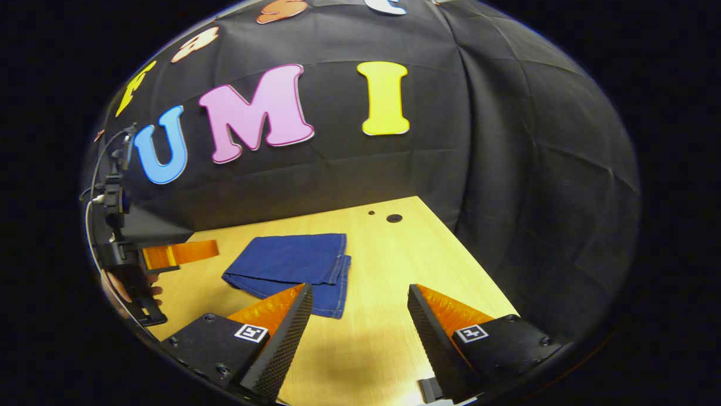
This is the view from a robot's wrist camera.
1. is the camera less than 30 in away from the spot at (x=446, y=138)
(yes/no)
Yes
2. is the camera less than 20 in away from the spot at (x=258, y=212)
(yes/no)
No
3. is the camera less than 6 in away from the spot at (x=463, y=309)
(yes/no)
Yes
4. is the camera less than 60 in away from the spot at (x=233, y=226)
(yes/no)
Yes
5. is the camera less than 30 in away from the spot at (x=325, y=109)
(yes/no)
Yes
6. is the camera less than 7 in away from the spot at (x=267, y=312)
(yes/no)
Yes
